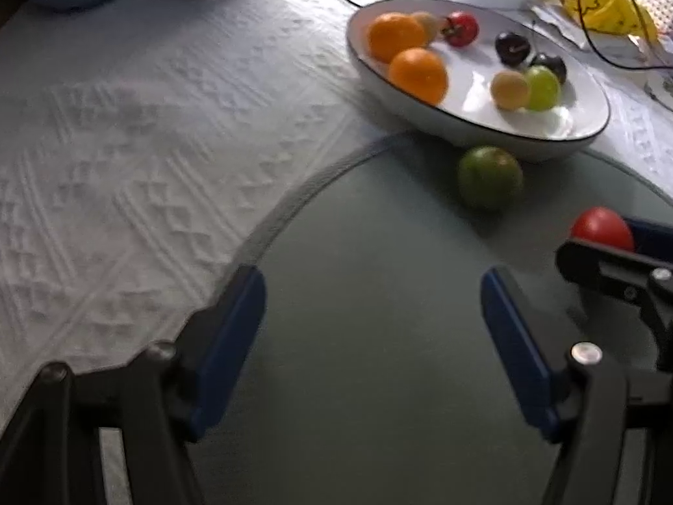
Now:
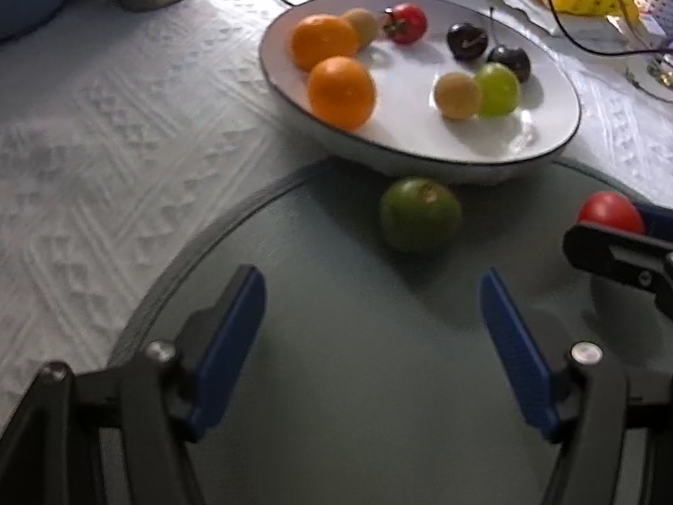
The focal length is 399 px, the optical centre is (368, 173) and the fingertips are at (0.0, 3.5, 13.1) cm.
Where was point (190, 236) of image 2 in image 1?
[290, 187]
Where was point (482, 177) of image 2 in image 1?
[534, 153]
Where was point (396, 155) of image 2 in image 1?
[472, 127]
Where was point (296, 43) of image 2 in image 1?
[375, 35]
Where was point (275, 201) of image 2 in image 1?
[363, 163]
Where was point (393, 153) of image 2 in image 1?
[470, 124]
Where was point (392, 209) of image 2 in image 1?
[470, 168]
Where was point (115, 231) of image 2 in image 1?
[216, 179]
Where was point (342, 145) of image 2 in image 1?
[425, 118]
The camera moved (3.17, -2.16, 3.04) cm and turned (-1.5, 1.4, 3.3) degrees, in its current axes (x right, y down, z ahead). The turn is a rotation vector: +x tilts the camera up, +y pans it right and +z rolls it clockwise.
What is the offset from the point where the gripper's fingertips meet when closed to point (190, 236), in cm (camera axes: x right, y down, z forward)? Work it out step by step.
Match in image 1: (290, 187)
Lens distortion: too large to triangulate
Depth ≈ 14.7 cm
Right of the camera ≈ -7.1 cm
Down from the camera ≈ 2.5 cm
Offset = (right, down, depth) − fingertips = (-7.1, 2.5, 14.7) − (0.0, 3.5, 13.1) = (-7.1, -1.0, 1.6) cm
Between the fingers? no
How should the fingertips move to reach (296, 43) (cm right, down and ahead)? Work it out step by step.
Match in image 1: (375, 35)
Lens distortion: small
Corrected for the turn = (375, 35) rotated by (1.5, -1.4, -3.3) degrees = (357, 23)
Parallax in x = 357 − 296 = 61 px
Pixels from centre = 357 − 368 = -11 px
Depth = (focal length × move right − pixels from centre × move ahead) / parallax = (399 × 3.17 − (-11) × 3.04) / 61 = (1264.83 − (-33.44)) / 61 = 1298.27 / 61 = 21.3 cm
Right of the camera ≈ -4.0 cm
Down from the camera ≈ -7.3 cm
Offset = (right, down, depth) − fingertips = (-4.0, -7.3, 21.3) − (0.0, 3.5, 13.1) = (-4.0, -10.8, 8.2) cm
Between the fingers? no
